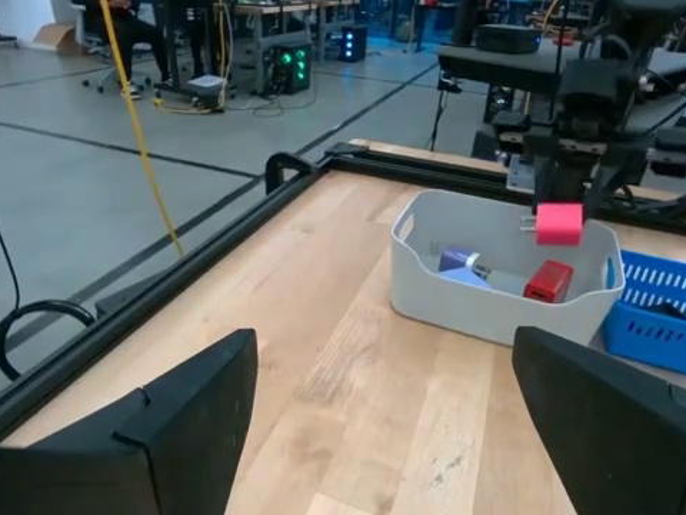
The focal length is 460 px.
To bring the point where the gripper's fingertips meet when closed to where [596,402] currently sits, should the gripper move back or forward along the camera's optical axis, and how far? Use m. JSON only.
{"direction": "back", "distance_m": 0.033}

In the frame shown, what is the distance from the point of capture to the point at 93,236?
218.1 cm

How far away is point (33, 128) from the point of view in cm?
349.4

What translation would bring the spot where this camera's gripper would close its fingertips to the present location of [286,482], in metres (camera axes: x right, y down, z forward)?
(-0.046, 0.124, 0.183)

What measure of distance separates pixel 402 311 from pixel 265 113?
3980mm

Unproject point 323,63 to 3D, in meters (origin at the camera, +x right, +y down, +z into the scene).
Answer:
(-0.236, -2.332, 5.587)

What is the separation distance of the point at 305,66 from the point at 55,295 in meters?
3.588

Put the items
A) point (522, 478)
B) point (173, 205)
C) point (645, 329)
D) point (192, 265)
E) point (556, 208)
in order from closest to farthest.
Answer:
1. point (522, 478)
2. point (645, 329)
3. point (556, 208)
4. point (192, 265)
5. point (173, 205)

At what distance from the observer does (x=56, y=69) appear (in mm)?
5078

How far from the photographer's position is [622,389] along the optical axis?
0.072m

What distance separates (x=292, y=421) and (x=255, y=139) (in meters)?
3.376

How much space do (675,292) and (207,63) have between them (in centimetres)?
452.6

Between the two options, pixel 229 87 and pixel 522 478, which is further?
pixel 229 87

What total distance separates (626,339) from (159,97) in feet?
15.050

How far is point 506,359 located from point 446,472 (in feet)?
0.438

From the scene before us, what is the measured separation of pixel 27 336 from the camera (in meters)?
1.546

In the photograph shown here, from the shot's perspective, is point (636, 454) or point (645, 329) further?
point (645, 329)

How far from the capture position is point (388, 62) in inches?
223.55

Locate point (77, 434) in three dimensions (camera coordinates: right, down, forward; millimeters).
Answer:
(-35, 23, 60)

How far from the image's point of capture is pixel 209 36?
4.124m

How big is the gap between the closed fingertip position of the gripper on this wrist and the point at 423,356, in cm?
30.4

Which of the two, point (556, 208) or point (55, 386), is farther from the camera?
point (556, 208)

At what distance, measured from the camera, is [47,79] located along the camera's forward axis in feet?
15.783

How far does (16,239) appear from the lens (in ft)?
6.935

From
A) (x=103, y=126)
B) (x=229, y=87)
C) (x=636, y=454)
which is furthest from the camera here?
(x=229, y=87)

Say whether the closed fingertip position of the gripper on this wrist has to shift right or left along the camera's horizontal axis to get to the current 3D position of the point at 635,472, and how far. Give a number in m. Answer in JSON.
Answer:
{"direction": "right", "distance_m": 0.034}

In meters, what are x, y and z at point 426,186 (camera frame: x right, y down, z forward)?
(0.131, -0.111, 0.733)
